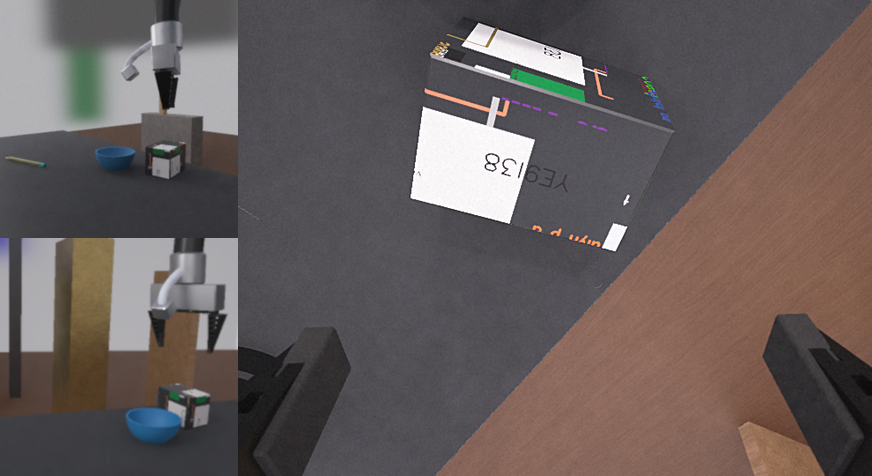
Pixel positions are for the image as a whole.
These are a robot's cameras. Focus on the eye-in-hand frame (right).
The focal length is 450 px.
Could you estimate how far the point at [491, 81] is from the camera?
A) 9 centimetres
B) 6 centimetres
C) 20 centimetres
D) 14 centimetres
D) 14 centimetres
Could you estimate how far the point at [640, 329] is from the camera?
A) 131 centimetres
B) 65 centimetres
C) 263 centimetres
A) 131 centimetres
Could you estimate how far the box at [536, 136] is from the camera?
A) 31 centimetres
B) 140 centimetres
C) 66 centimetres
D) 15 centimetres
D) 15 centimetres
Could you estimate how far the point at [668, 254] is from the camera?
A) 55 centimetres
B) 489 centimetres
C) 236 centimetres
D) 114 centimetres
D) 114 centimetres
Could you estimate how far the point at [532, 28] is from the camera?
A) 11 centimetres
B) 31 centimetres
C) 18 centimetres
D) 6 centimetres
C) 18 centimetres
Could you estimate how far the point at [770, 221] is from the camera?
A) 26 centimetres
B) 52 centimetres
C) 12 centimetres
D) 108 centimetres
D) 108 centimetres
From where this photo was taken, how far away is the point at [288, 311]?
A) 13 centimetres
B) 28 centimetres
C) 19 centimetres
D) 41 centimetres
B) 28 centimetres
